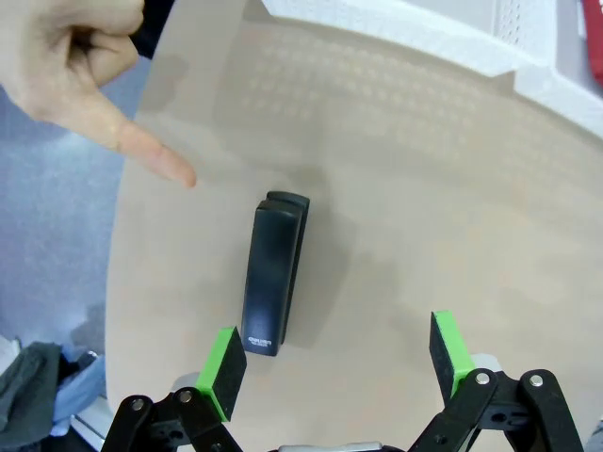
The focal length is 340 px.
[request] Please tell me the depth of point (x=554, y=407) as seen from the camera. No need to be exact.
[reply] The distance from the camera to point (x=554, y=407) is 7 centimetres.
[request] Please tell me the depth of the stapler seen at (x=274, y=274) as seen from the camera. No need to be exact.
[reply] The distance from the camera to the stapler seen at (x=274, y=274) is 22 centimetres.
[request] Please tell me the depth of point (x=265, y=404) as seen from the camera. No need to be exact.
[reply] The distance from the camera to point (x=265, y=404) is 28 centimetres.
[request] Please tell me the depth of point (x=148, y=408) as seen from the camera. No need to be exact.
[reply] The distance from the camera to point (x=148, y=408) is 9 centimetres.
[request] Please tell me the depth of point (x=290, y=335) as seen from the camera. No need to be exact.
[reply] The distance from the camera to point (x=290, y=335) is 27 centimetres.
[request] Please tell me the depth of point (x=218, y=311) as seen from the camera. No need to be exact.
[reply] The distance from the camera to point (x=218, y=311) is 27 centimetres.
